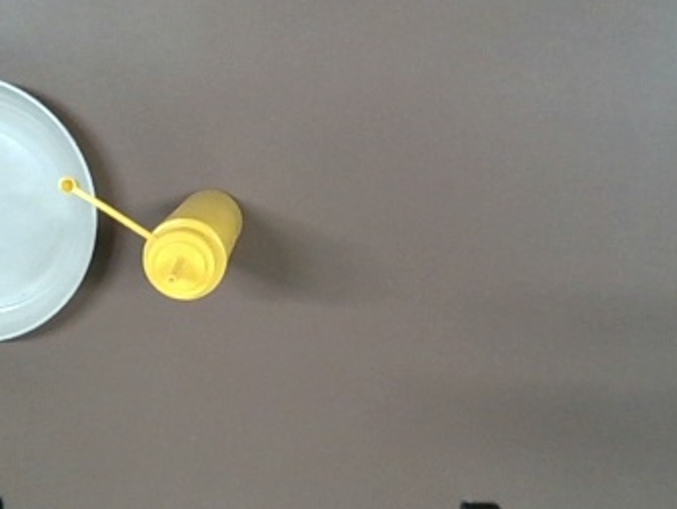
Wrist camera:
I want to know how far the point at (647, 253) is from the camera.
~22.5 in.
I want to know how far the point at (459, 115) is from the camera.
~21.7 in.
I want to know how far the point at (615, 65) is from the camera.
~21.5 in.
I want to know how far the point at (343, 477) is from the camera.
~23.7 in.
